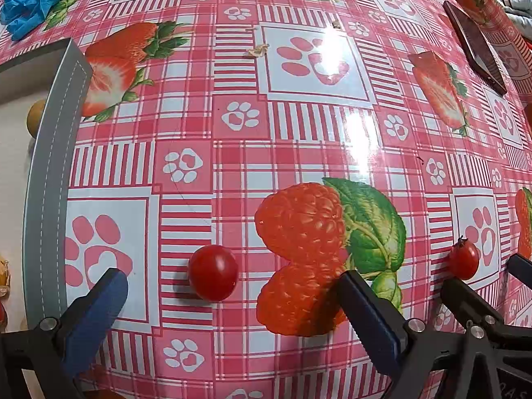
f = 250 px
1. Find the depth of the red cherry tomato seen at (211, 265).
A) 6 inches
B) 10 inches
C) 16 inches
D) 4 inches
D) 4 inches
